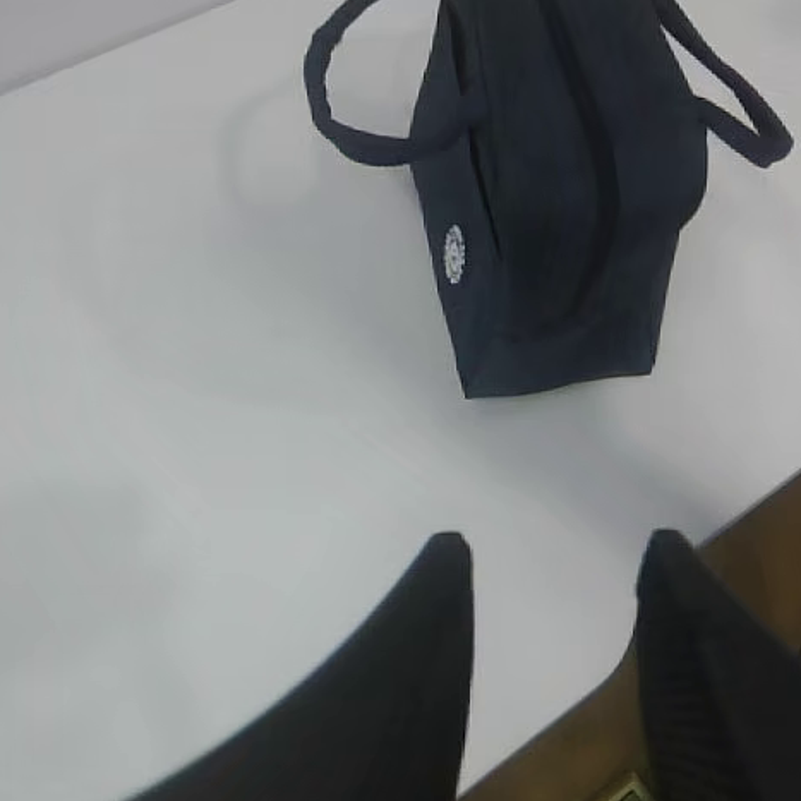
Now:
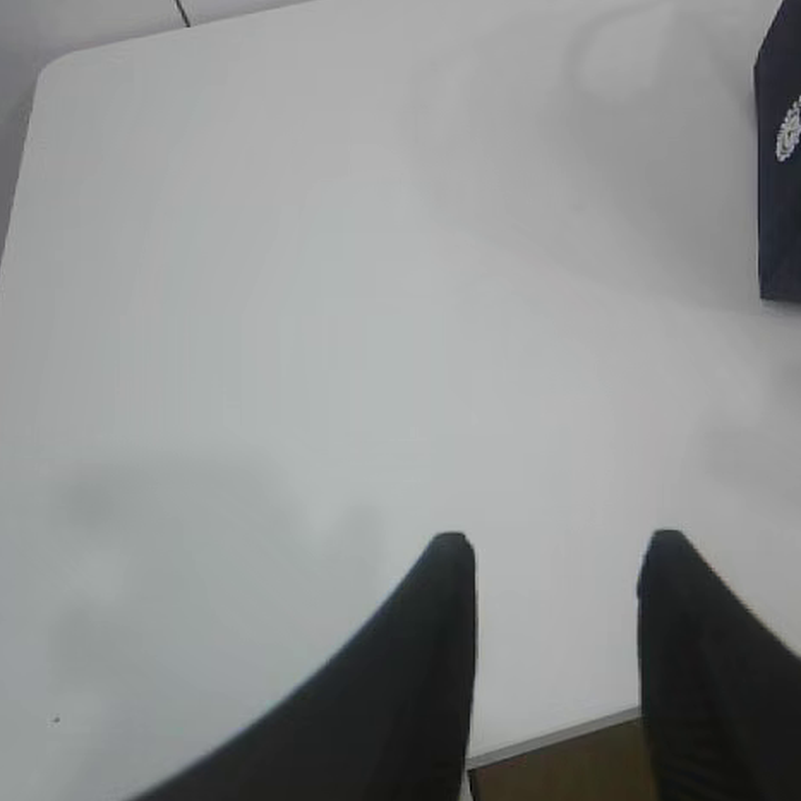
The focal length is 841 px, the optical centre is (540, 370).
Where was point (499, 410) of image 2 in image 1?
[258, 574]
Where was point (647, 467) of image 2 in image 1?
hidden
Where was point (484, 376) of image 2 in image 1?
[233, 543]
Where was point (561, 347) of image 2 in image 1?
[300, 490]
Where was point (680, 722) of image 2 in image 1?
on the gripper
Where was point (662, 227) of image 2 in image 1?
[362, 337]
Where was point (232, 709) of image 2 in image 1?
out of view
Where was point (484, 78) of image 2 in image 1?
[137, 199]
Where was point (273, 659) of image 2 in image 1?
out of view
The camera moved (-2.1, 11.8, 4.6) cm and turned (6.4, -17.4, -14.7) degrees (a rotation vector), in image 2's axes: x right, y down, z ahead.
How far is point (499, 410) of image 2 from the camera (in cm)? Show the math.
Match in image 1: (258, 574)
Lens distortion: small
Without the rotation = (258, 574) rotated by (-6.4, 17.4, 14.7) degrees = (465, 616)
Shift in y = 616 - 410 = 206 px
Pixels from centre = 616 - 370 = 246 px
Depth = (focal length * move down - pixels from centre * move ahead) / shift = (841 * 11.8 - 246 * 4.6) / 206 = (9923.8 - 1131.6) / 206 = 8792.2 / 206 = 42.7 cm
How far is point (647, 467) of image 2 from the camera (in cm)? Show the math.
Match in image 1: hidden, so can't triangulate
Estimated depth ≈ 40.4 cm
